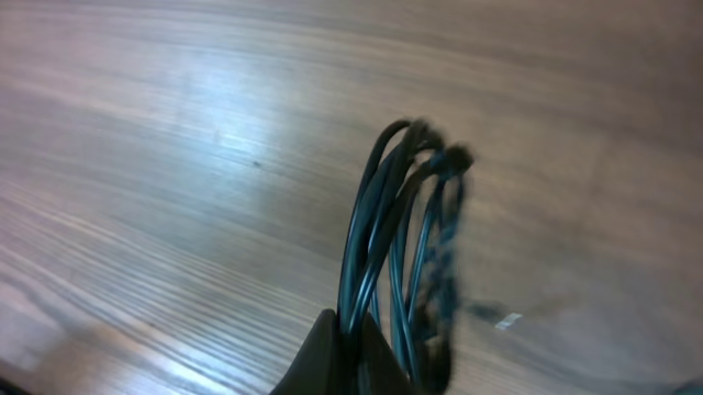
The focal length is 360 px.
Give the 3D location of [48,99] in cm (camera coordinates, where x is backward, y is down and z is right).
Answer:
(-47.0, -13.0, -39.8)

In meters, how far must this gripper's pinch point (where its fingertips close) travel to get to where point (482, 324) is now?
0.270

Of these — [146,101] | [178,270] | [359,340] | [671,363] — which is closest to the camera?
[359,340]

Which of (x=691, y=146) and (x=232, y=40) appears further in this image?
(x=232, y=40)

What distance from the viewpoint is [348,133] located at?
1.215 ft

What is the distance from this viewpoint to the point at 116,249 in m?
0.419

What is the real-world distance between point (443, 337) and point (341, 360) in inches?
11.24

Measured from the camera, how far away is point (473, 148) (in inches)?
13.40

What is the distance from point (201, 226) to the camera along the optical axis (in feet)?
1.302

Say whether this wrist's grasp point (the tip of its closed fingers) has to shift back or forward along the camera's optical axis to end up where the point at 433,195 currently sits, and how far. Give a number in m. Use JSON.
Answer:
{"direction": "forward", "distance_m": 0.241}

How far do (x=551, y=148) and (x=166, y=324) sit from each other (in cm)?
43.7

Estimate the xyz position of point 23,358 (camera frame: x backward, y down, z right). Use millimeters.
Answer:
(-433, 198, -397)

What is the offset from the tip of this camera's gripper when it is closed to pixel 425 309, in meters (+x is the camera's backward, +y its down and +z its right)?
(-0.237, 0.071, 0.073)

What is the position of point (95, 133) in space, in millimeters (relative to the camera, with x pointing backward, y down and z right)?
(-446, -80, -319)

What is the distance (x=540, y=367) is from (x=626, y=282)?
10.3cm

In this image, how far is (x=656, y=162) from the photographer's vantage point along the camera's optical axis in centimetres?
30.5

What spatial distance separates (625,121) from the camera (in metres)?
0.314

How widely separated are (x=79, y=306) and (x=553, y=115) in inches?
22.04

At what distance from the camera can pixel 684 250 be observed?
0.294 m

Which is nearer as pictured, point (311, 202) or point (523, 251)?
point (523, 251)

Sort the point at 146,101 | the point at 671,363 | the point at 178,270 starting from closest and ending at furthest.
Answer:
the point at 671,363
the point at 178,270
the point at 146,101

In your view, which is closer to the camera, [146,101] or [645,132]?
[645,132]

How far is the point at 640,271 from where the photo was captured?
29.9 cm

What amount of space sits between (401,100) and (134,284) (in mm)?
364

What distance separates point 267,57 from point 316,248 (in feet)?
0.728

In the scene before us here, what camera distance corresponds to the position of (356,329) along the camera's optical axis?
0.081 m

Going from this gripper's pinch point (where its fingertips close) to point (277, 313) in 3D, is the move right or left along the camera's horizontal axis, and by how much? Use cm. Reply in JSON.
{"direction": "left", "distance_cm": 7.2}
